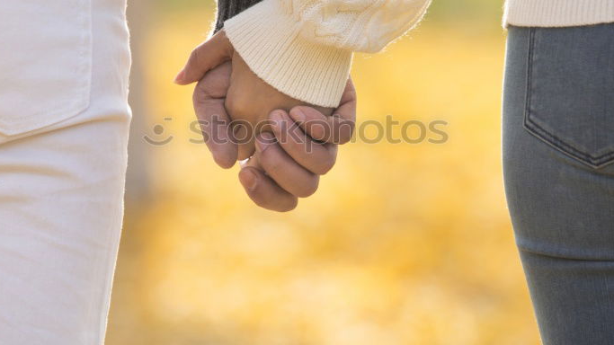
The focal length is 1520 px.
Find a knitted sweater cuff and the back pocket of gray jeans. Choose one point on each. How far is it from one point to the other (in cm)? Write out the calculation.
Knitted sweater cuff: at (289, 54), depth ≈ 123.4 cm
Back pocket of gray jeans: at (612, 85), depth ≈ 96.1 cm
Difference across the image ≈ 20.9 cm
Depth difference = 123.4 − 96.1 = 27.3 cm
Distance = √(difference across the image² + depth difference²) = √(20.9² + 27.3²) = 34.4 cm
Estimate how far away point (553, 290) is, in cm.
101.1
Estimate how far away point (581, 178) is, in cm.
98.0
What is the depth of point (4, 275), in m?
1.054
